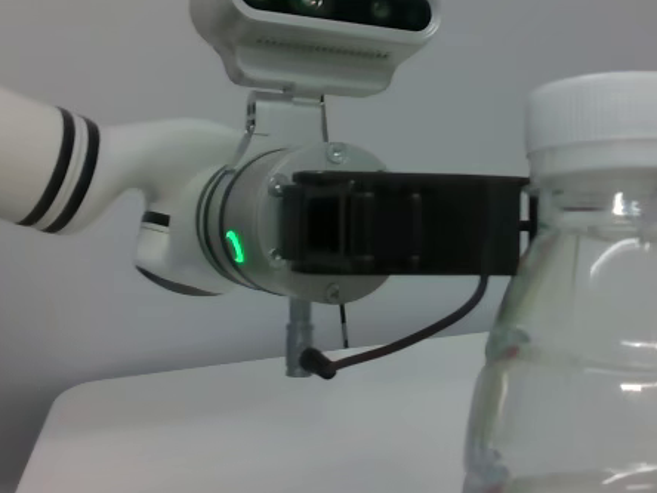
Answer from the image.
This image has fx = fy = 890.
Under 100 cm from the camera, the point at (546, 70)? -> Yes
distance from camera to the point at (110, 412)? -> About 71.3 cm
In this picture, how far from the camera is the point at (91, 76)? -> About 68.0 cm
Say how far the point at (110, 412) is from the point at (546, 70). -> About 43.5 cm
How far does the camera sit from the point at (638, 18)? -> About 69.1 cm
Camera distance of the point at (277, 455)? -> About 63.6 cm
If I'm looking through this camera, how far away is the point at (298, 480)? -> About 60.5 cm
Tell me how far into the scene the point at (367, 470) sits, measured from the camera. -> About 60.8 cm
